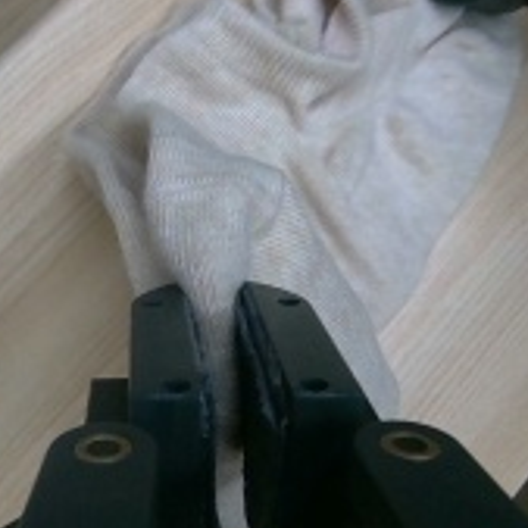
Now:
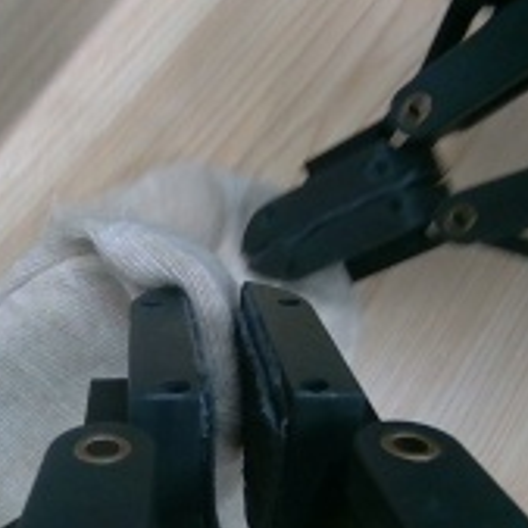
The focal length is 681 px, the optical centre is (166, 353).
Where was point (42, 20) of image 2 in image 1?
out of view
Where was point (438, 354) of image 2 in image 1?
out of view
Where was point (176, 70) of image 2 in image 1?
out of view
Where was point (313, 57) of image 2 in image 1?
out of view
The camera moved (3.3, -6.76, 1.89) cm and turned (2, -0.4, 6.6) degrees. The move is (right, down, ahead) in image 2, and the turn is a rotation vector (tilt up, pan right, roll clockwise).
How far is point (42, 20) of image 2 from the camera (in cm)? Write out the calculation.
Match in image 1: out of view, so can't triangulate
Depth ≈ 15.3 cm
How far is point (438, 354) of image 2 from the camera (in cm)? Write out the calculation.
Match in image 1: out of view, so can't triangulate
Depth ≈ 17.7 cm
